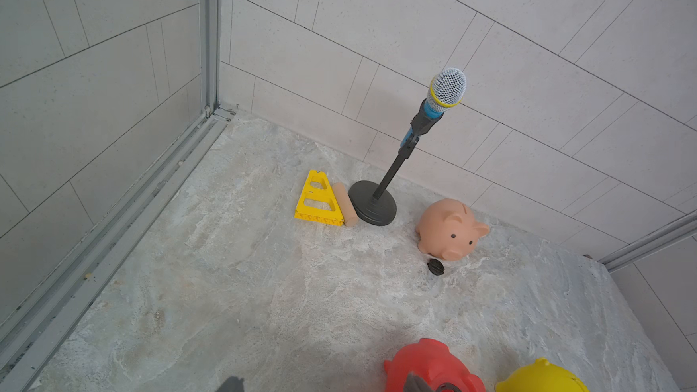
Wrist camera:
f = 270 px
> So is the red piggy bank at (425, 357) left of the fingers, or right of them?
Hmm, right.
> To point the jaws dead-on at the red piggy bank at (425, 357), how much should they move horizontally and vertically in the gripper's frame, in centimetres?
Move the gripper 12.1 centimeters right and 18.1 centimeters down.
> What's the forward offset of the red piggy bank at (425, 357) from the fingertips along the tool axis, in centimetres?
15.9 centimeters in the pointing direction.
